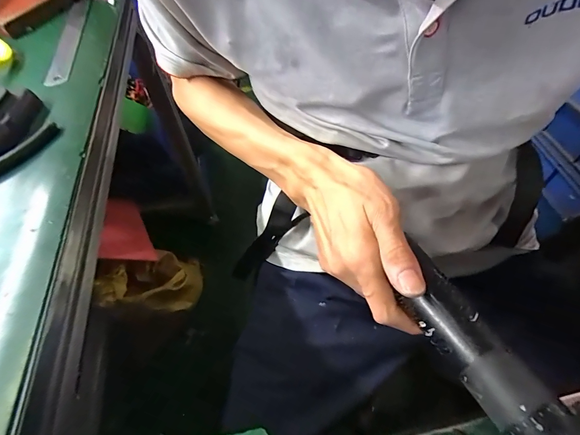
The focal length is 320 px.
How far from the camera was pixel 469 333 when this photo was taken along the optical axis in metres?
0.187

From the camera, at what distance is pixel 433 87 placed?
0.248 meters

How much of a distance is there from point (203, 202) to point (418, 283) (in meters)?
0.987

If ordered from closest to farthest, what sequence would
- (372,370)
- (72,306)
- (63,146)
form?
1. (72,306)
2. (63,146)
3. (372,370)

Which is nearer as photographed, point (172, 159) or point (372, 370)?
point (372, 370)

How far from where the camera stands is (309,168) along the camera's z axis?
0.265 meters

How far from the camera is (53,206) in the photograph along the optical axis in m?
0.277

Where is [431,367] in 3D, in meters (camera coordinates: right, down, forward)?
(0.160, 0.170, 0.358)

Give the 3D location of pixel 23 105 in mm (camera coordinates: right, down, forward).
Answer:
(-277, -117, 339)

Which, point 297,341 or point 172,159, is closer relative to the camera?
point 297,341

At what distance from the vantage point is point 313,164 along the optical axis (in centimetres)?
26.5

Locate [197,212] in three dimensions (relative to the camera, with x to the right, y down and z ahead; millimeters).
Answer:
(-311, -17, 1086)

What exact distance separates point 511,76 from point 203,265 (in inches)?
40.21

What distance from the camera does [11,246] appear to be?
288 millimetres

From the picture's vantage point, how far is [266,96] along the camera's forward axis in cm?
34.0

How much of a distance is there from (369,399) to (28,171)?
41.8 centimetres

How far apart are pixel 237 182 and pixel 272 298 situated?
0.858 meters

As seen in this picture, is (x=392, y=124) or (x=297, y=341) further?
(x=297, y=341)

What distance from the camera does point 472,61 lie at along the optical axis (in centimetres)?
22.8

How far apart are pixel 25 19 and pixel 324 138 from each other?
0.472 metres

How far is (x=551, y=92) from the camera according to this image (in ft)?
0.786

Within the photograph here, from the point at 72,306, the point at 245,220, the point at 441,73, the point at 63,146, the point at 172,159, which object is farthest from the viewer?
the point at 245,220

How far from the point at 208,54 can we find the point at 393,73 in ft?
0.568
